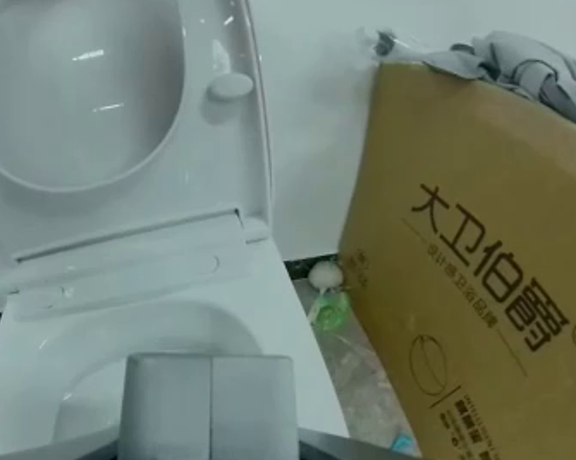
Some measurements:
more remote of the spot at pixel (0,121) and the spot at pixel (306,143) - The spot at pixel (306,143).
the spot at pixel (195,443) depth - 5 cm.
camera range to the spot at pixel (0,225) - 19 cm.
